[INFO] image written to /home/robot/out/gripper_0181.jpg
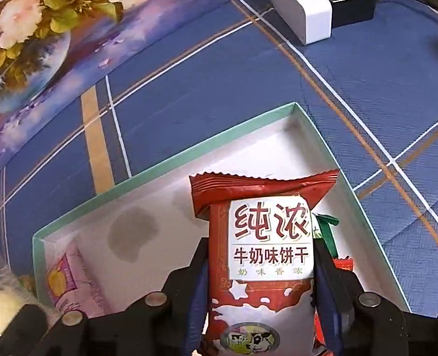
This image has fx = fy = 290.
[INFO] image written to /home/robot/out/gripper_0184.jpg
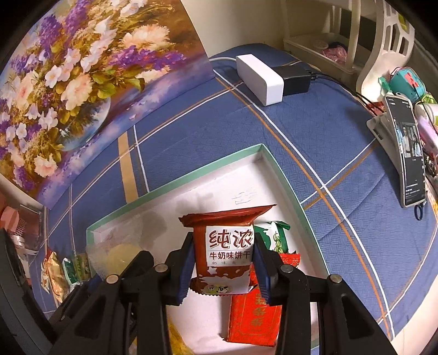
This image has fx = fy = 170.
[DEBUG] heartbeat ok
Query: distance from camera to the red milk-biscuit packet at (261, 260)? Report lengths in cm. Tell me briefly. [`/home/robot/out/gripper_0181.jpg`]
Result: Maybe 9.9 centimetres.
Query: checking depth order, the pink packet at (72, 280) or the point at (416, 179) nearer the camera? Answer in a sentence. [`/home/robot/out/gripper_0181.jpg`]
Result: It's the point at (416, 179).
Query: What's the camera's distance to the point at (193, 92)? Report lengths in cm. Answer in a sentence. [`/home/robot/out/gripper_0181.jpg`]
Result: It's roughly 28.3 centimetres from the lens.
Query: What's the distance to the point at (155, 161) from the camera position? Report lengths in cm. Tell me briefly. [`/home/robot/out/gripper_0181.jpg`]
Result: Estimated at 26.8 centimetres.
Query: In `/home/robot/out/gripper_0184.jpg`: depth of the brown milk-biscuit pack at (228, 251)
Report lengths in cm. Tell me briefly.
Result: 10.4 centimetres or so.
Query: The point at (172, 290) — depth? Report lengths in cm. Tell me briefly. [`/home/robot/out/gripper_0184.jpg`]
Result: Roughly 6.6 centimetres.
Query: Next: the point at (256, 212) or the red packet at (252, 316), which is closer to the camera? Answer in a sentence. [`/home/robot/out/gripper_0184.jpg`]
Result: Pretty sure it's the point at (256, 212).
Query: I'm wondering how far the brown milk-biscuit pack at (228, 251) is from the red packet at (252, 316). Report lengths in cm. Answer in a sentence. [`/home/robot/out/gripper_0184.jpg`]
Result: My estimate is 9.0 centimetres.
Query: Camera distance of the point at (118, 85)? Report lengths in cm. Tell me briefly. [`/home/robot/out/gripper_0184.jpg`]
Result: Close to 21.8 centimetres.
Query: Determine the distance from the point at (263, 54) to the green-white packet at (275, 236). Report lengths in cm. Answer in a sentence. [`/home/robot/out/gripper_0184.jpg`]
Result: It's about 40.3 centimetres.
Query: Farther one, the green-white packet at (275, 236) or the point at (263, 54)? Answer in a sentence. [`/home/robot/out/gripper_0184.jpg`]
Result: That's the point at (263, 54).
